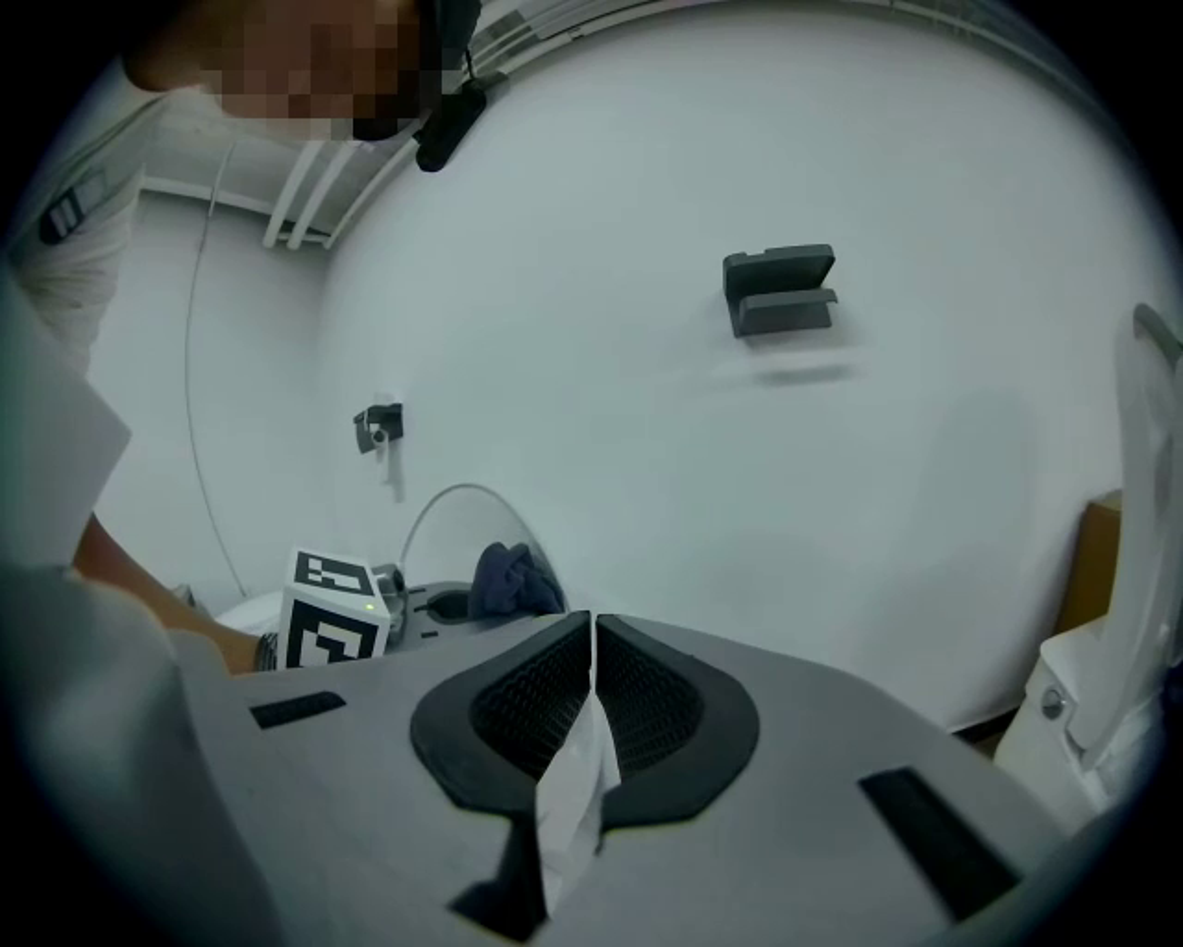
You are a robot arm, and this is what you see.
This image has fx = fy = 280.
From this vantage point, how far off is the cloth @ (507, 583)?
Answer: 20.7 centimeters
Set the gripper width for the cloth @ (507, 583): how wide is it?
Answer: 6.3 centimeters
